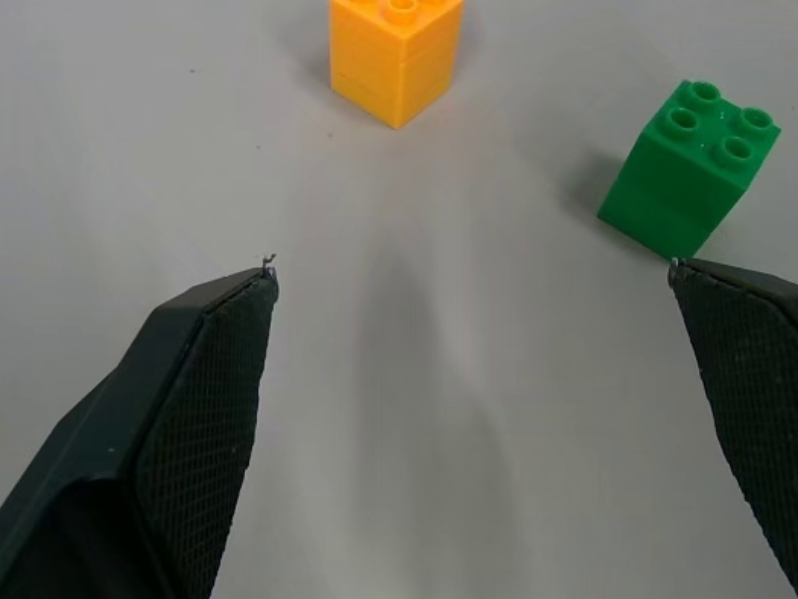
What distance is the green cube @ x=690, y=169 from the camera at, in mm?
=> approx. 157 mm
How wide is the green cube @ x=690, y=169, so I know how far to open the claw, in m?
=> approx. 0.030 m
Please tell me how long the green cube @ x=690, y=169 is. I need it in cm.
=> approx. 4.7 cm
